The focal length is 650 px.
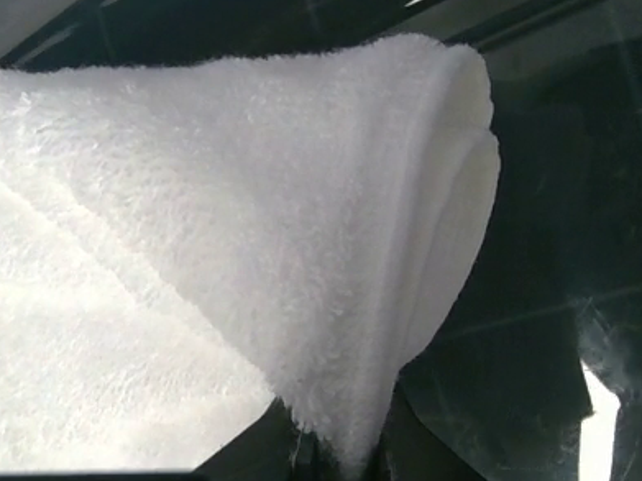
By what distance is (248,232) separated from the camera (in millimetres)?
140

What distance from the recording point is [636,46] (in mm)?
221

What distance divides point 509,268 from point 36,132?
6.80 inches

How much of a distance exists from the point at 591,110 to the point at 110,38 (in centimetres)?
21.6

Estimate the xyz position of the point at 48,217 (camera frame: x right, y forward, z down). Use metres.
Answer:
(-0.068, 0.164, -0.005)

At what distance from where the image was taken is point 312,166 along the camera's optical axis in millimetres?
134

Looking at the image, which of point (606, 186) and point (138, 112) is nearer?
point (138, 112)

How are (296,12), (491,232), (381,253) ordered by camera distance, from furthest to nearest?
1. (296,12)
2. (491,232)
3. (381,253)

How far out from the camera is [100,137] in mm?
152

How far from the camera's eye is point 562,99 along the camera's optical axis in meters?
0.234

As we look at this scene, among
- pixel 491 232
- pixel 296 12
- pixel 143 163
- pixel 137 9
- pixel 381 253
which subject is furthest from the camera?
pixel 137 9

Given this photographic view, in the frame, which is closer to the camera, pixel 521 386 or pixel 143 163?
pixel 143 163

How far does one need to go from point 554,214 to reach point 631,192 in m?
0.028

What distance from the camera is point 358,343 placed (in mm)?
119

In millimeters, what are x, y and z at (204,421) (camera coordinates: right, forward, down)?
(-29, 158, 45)

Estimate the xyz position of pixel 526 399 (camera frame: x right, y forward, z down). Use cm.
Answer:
(8.4, 25.4, 6.5)

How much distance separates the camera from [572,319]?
242 millimetres

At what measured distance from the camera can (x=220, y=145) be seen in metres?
0.143

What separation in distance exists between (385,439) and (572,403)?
0.596ft

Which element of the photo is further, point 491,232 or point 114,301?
point 491,232

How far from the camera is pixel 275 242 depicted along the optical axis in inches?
5.38

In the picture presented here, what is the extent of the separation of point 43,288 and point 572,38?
0.192 meters

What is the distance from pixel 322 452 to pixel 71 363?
0.093m
